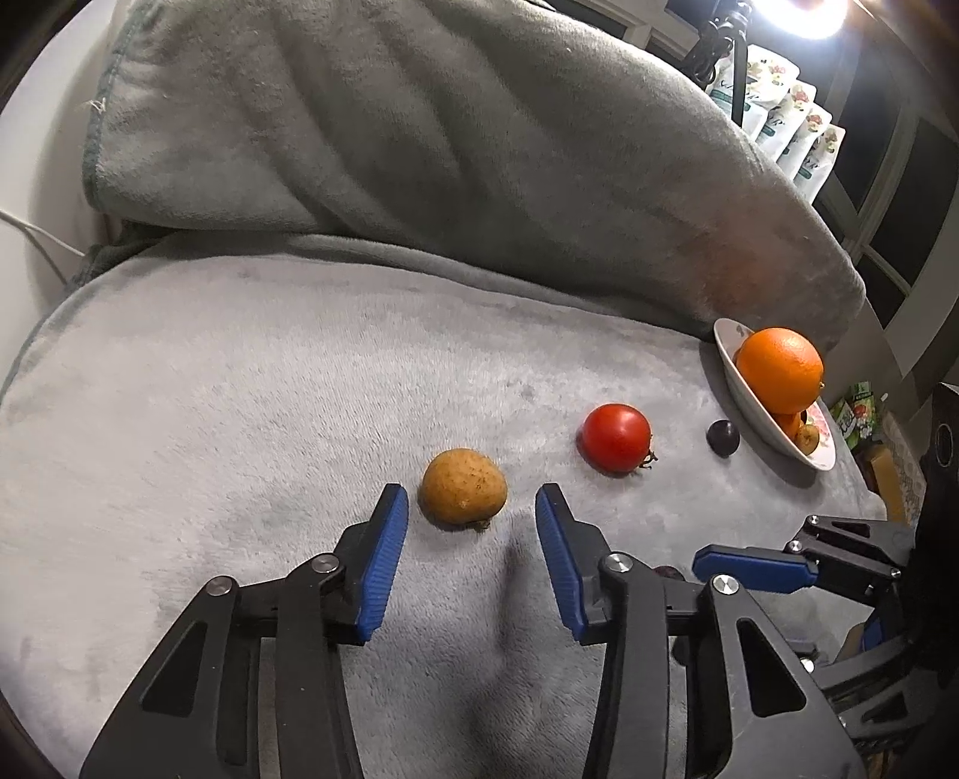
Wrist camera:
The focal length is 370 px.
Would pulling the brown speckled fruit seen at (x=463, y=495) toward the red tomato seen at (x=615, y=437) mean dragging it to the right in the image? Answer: yes
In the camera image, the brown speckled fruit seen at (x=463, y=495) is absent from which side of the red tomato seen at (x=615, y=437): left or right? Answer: right
